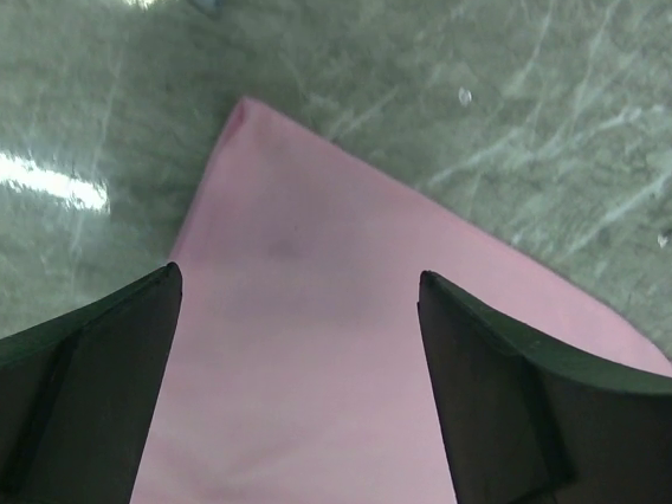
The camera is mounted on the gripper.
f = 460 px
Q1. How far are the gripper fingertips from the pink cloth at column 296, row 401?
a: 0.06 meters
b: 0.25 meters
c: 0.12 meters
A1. c

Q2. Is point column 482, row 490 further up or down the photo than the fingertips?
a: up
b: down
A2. b

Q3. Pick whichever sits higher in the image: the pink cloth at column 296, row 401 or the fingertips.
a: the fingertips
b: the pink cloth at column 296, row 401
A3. a

